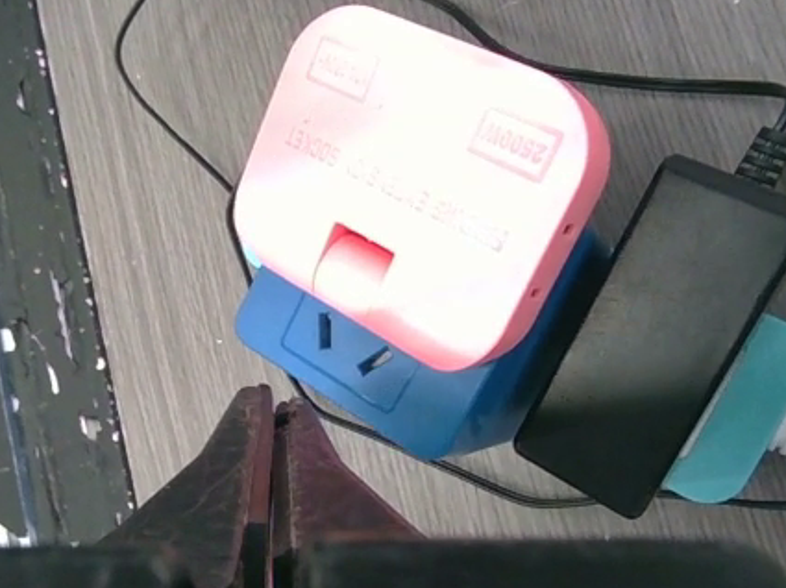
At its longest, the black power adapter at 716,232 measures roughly sixty-nine millimetres.
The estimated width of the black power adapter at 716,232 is twenty-eight millimetres.
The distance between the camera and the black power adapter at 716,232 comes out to one hundred fifty-three millimetres.
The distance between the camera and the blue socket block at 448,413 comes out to one hundred sixty millimetres.
